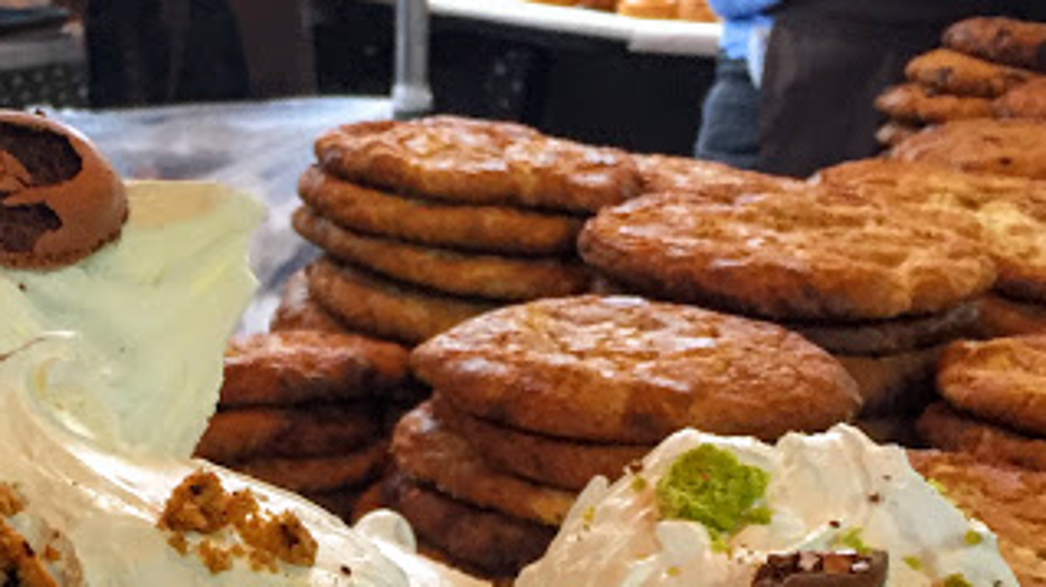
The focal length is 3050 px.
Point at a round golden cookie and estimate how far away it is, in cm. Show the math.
Pixel: (634, 372)
Endpoints: (414, 359), (854, 391)
Size in the image = √((854 − 414)² + (391 − 359)²) = 441 px
Real size ≈ 11.2 cm
Depth = focal length × real size / size in the image = 3050 × 11.2 / 441 = 77.5 cm
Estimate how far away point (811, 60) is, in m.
1.143
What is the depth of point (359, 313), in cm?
89.9
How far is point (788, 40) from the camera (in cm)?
114.6
